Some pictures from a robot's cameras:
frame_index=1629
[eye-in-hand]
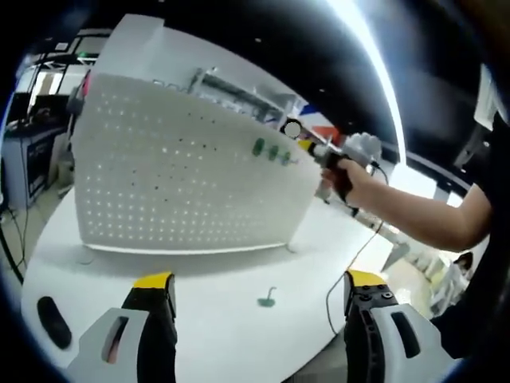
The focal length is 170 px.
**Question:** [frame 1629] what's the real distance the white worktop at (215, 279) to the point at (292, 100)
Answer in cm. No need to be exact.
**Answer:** 315 centimeters

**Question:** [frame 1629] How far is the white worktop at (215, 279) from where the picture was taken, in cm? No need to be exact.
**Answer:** 37 centimeters

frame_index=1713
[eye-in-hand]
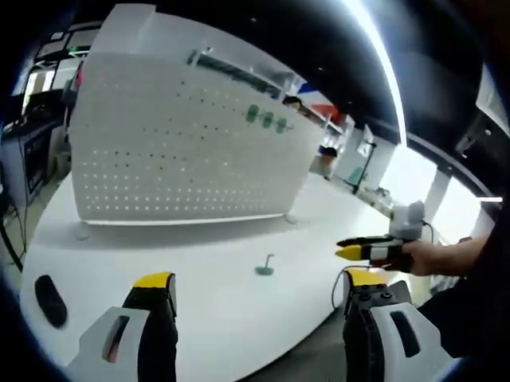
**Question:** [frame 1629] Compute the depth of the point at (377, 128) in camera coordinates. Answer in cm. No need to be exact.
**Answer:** 329 centimeters

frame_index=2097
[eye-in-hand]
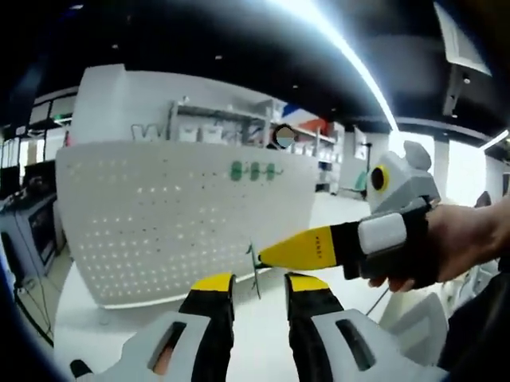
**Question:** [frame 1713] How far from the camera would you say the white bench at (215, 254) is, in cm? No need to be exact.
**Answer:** 37 centimeters

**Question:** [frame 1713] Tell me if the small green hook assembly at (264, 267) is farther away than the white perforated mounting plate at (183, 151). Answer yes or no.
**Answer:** Yes

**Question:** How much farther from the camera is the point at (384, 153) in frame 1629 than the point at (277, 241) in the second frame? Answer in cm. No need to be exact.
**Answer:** 388 centimeters

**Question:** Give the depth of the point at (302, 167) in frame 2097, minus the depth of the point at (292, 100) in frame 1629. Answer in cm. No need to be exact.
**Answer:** -223 centimeters

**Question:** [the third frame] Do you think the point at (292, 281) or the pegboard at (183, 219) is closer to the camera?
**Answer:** The point at (292, 281)

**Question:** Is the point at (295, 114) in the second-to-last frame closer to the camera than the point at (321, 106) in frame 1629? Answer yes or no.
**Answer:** Yes

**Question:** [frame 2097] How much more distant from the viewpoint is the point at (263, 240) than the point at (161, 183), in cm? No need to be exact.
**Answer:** 19 centimeters

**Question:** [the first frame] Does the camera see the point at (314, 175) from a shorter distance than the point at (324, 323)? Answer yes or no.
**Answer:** No

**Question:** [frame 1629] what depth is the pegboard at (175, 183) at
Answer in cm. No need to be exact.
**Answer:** 32 centimeters

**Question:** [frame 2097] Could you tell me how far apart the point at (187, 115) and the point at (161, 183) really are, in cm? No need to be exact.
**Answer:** 259 centimeters

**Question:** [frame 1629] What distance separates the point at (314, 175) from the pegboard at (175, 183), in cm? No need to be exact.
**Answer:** 45 centimeters

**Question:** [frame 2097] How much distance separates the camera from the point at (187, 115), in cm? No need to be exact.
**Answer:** 234 centimeters

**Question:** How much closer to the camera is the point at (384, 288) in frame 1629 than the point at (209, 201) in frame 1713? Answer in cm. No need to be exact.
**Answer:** 37 centimeters

